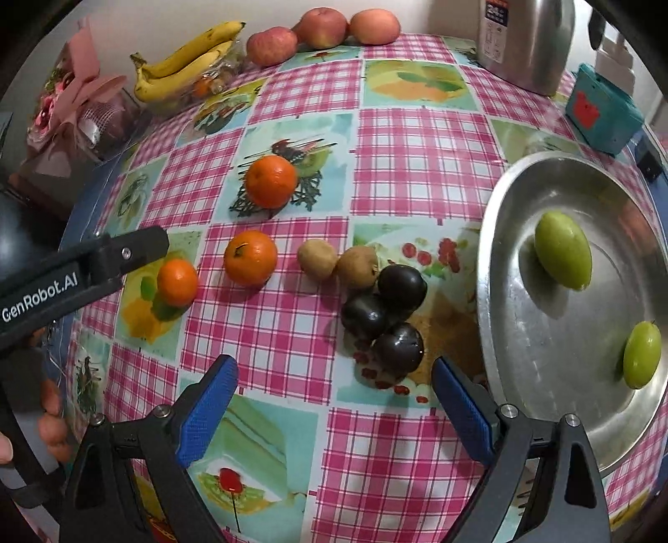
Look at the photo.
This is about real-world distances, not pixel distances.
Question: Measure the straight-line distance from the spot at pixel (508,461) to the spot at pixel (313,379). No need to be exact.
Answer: Close to 5 inches.

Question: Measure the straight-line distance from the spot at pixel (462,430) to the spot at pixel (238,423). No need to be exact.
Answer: Close to 6 inches.

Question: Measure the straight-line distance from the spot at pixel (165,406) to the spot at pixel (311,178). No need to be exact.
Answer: Close to 7 inches.

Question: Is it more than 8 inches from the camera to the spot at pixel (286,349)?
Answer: No

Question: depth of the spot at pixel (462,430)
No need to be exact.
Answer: Approximately 3 inches.

